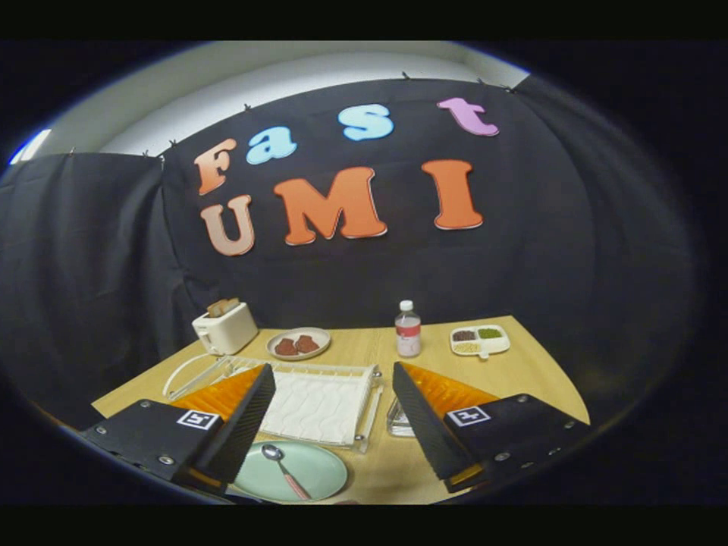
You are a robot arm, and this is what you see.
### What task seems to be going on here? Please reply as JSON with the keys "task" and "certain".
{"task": "handling food or kitchen items on a table with a gripper, though the exact step isn't clear", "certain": false}

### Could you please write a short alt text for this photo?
A two-fingered gripper faces a wooden table set with food and kitchen items, in front of a black curtain with colourful letters.

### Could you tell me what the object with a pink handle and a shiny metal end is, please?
A spoon

### Say which is more distant from the camera: the cream toaster located at x=225, y=327 or the surface at x=359, y=255.
the surface at x=359, y=255

